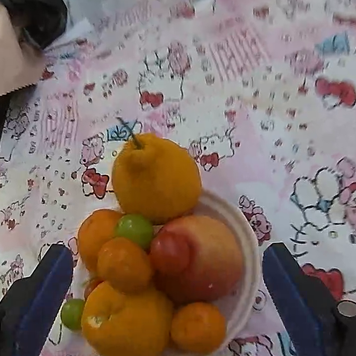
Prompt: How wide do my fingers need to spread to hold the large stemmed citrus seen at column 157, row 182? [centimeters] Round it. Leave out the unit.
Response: 8

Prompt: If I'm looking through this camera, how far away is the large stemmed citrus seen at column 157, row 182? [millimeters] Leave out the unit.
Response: 258

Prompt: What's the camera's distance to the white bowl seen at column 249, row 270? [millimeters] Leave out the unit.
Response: 253

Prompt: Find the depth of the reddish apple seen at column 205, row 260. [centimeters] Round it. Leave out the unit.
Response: 23

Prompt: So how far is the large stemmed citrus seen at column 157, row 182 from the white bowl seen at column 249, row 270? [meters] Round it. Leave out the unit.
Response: 0.11

